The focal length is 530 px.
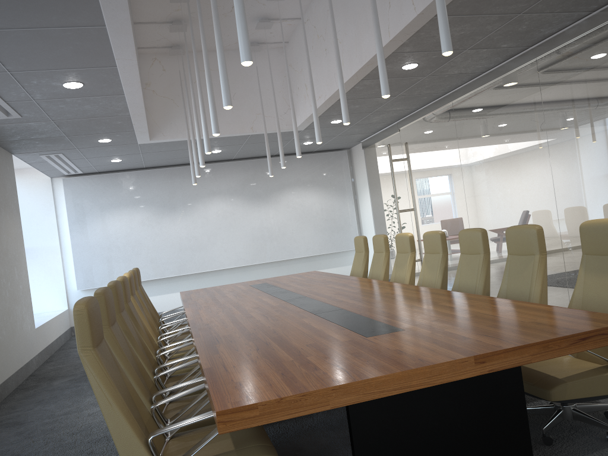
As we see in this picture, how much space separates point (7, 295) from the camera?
7428 mm

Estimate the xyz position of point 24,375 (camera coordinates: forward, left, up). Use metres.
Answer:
(7.67, 4.08, -2.15)

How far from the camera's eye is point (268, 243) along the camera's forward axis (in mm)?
12528

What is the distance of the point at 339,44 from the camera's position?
277 inches

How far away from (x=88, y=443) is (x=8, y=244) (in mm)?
4301

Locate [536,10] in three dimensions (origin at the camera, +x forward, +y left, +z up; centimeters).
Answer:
(533, -235, 220)

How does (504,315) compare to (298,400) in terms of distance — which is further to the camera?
(504,315)

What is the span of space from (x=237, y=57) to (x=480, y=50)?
462 cm

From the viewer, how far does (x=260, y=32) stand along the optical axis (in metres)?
8.82

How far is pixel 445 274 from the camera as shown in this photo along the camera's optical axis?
5.88 metres

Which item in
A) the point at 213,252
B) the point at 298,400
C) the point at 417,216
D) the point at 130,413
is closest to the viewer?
the point at 298,400

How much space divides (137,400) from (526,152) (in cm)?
586

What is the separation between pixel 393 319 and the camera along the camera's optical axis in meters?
3.76

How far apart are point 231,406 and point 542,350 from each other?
5.18 feet

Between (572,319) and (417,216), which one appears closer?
(572,319)

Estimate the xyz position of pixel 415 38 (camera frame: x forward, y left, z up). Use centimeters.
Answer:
(569, -120, 204)

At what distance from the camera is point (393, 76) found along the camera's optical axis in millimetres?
7102

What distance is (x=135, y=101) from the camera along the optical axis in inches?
259

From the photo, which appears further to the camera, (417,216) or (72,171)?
(72,171)

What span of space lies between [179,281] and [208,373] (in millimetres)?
9561

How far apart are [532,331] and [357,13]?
15.4 feet

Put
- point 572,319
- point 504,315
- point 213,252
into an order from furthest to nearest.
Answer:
point 213,252, point 504,315, point 572,319

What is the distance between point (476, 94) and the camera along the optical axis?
7859 mm
